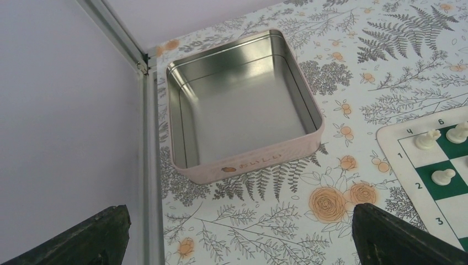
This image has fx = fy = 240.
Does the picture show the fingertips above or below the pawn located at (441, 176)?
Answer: The fingertips appear below the pawn located at (441, 176) in the picture.
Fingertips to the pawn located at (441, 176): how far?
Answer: 0.266 m.
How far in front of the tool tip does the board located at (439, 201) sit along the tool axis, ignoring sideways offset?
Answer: 0.124 m forward.
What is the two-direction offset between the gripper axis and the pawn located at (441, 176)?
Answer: The alignment correction needed for the pawn located at (441, 176) in the tool frame is 0.214 m to the right and 0.077 m down.
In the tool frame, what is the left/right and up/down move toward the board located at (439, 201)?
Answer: It's 0.210 m to the right and 0.099 m down in the gripper's frame.
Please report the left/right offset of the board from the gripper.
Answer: My estimate is 0.210 m to the right.
